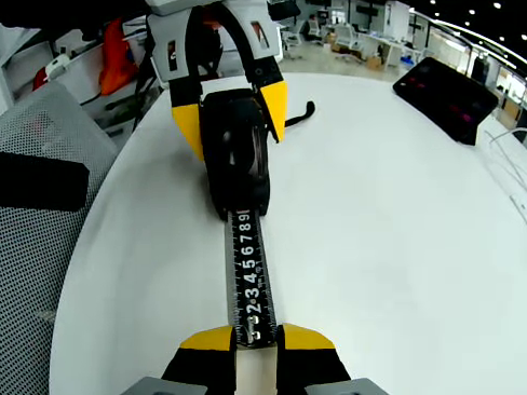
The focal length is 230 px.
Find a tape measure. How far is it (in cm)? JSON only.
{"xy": [253, 318], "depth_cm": 11.8}
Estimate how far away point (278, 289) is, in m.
0.141
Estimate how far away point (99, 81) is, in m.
0.855
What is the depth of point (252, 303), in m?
0.125
